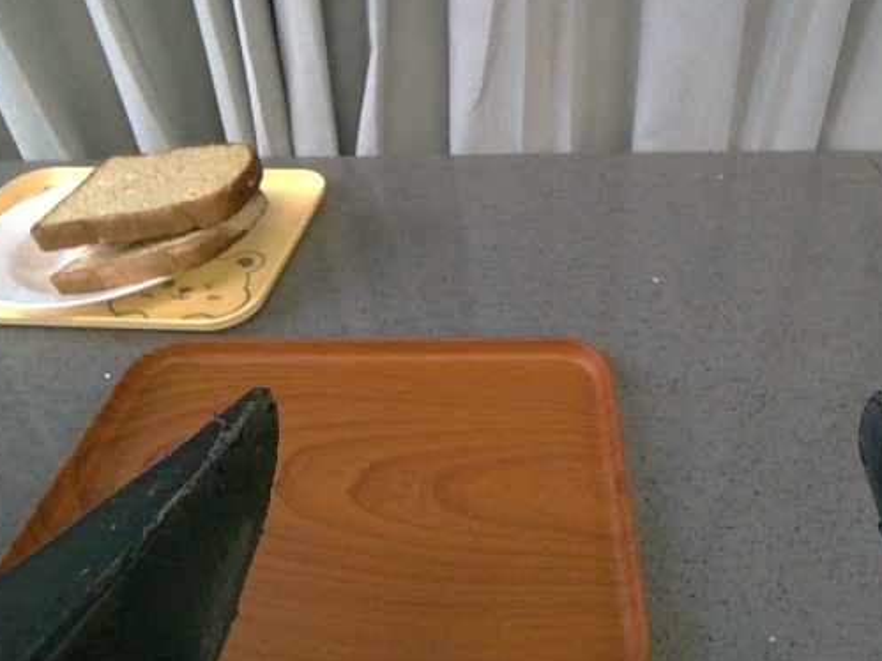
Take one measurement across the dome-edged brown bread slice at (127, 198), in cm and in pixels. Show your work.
True span ≈ 14.8 cm
Edge pixels: (52, 209), (261, 180)
Span in pixels = √((261 - 52)² + (209 - 180)²) = 211 px
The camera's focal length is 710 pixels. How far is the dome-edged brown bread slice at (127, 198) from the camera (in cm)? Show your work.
Depth = focal length · true span / span in pixels = 710 · 14.8 / 211 = 49.8 cm
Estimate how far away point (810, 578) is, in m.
0.331
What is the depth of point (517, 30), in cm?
61.9
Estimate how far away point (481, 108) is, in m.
0.673
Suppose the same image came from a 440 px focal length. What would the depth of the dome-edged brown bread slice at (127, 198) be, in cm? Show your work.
Depth = focal length · true span / span in pixels = 440 · 14.8 / 211 = 30.9 cm
